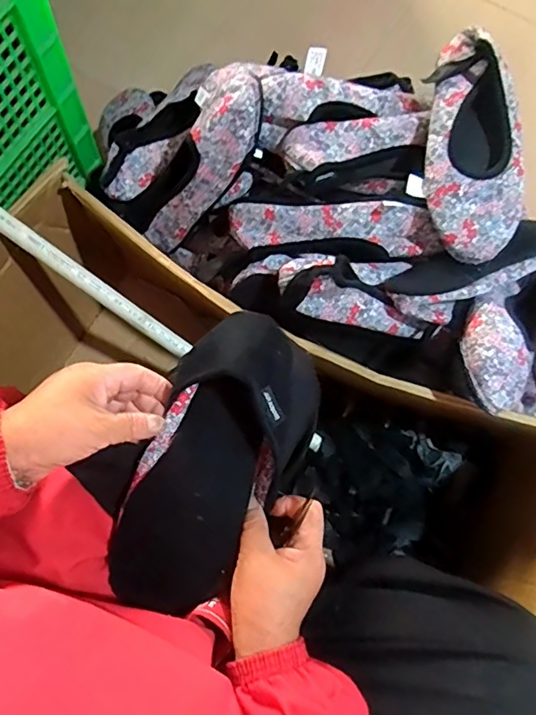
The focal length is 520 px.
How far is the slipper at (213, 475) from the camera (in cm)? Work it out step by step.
Edge pixels: (273, 320), (159, 613)
Real size across the line of sight: about 24.5 cm
Size in pixels = sqrt((273 - 159)^2 + (613 - 320)^2) = 314 px
Distance = focal length * real size / size in pixels = 520 * 24.5 / 314 = 40.6 cm
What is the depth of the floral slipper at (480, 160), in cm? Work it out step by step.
Edge pixels: (474, 28), (472, 265)
Real size across the line of sight: about 26.2 cm
Size in pixels = sqrt((474 - 472)^2 + (265 - 28)^2) = 237 px
Distance = focal length * real size / size in pixels = 520 * 26.2 / 237 = 57.5 cm
